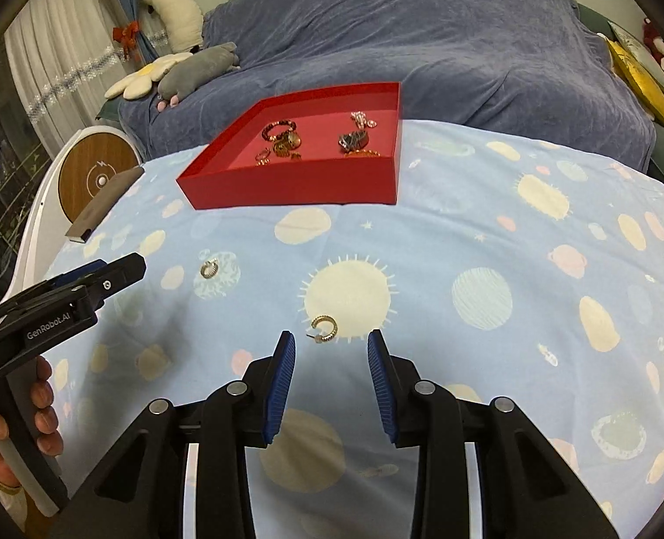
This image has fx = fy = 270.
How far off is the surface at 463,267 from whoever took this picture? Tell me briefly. The depth is 17.8 cm.
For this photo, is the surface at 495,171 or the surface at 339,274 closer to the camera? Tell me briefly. The surface at 339,274 sits closer.
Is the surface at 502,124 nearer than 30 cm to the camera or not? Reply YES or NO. NO
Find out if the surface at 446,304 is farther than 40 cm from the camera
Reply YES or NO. NO
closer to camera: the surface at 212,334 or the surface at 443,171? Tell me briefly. The surface at 212,334, by the look of it.
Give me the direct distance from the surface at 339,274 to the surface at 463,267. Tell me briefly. About 9.1 cm.
